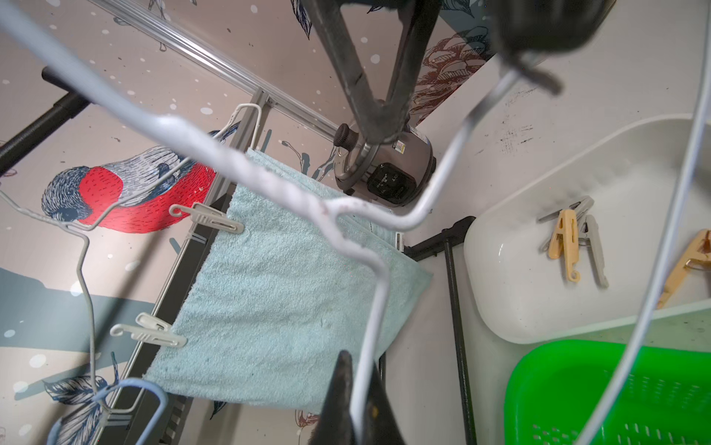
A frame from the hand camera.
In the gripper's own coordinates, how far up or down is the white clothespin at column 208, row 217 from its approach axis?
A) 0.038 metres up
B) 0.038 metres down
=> B
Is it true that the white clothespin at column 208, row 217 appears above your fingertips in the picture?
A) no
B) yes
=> B
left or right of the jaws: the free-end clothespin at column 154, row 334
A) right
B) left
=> B
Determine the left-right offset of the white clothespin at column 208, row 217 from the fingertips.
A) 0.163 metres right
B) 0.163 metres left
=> B
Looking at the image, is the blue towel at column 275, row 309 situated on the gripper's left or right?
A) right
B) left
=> B
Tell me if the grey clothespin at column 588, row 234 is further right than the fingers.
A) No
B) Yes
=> B
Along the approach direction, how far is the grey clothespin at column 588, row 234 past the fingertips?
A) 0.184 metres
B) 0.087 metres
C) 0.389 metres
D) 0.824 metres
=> A
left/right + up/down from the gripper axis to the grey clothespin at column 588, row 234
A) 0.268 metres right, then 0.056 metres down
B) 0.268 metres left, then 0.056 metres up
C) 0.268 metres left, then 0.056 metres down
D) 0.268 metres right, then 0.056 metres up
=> A
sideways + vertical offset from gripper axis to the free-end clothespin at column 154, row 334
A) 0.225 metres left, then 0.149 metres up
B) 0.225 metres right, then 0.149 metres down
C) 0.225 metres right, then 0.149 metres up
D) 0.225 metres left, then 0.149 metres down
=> D
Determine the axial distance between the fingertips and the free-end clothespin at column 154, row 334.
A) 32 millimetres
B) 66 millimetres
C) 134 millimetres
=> C
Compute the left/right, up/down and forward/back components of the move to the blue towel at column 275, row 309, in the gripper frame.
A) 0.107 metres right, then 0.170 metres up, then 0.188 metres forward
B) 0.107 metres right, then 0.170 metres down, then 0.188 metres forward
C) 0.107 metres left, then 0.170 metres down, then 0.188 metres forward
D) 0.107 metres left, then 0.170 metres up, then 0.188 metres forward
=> C
